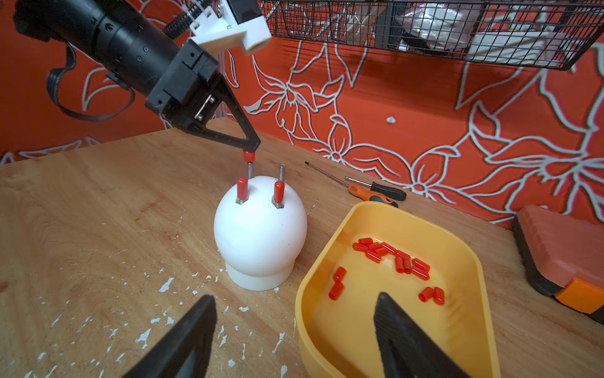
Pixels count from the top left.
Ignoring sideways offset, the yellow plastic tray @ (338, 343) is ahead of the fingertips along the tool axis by seven centimetres.
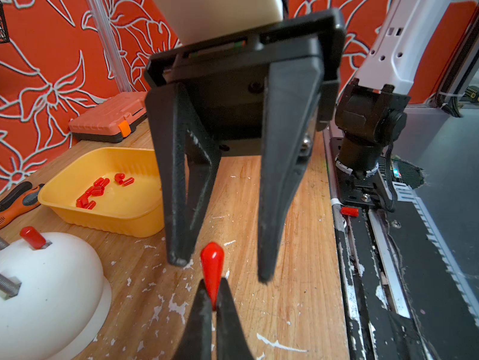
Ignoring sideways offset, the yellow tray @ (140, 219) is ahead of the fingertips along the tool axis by seventeen centimetres.
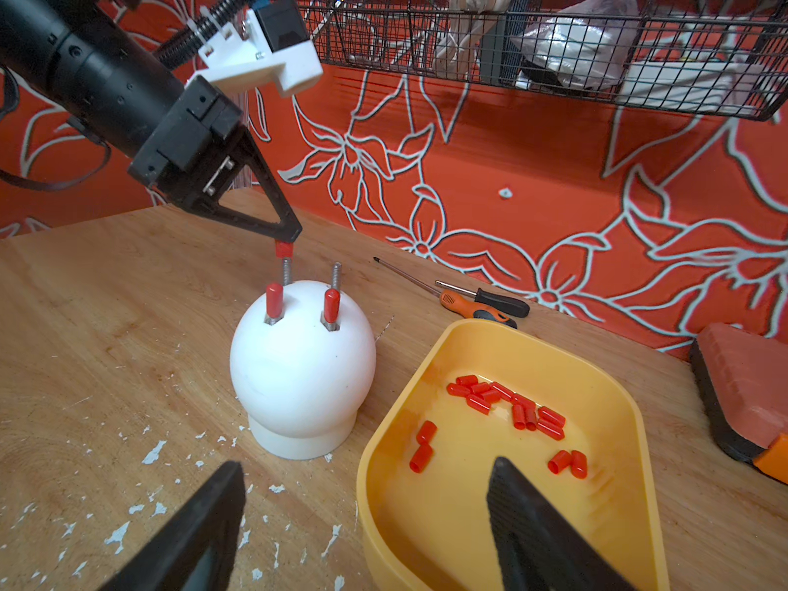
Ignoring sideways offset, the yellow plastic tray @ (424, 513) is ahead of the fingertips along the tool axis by nine centimetres.
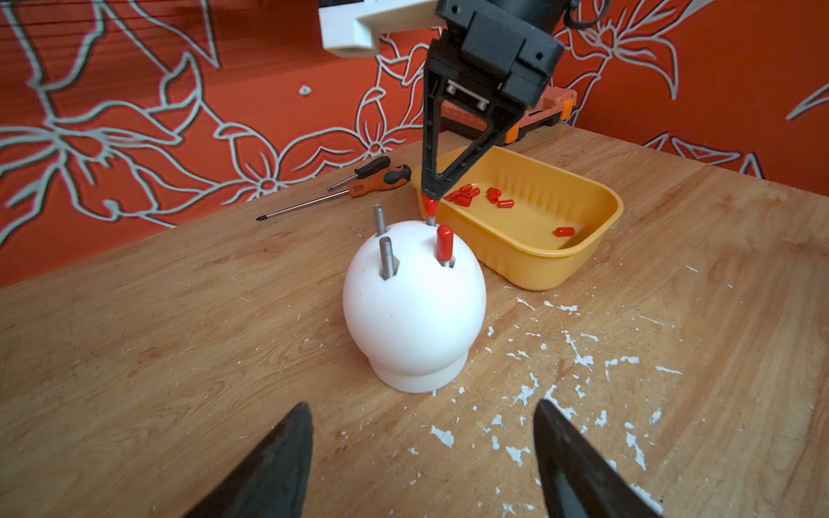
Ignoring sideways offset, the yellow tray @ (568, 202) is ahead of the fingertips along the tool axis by thirty-two centimetres.
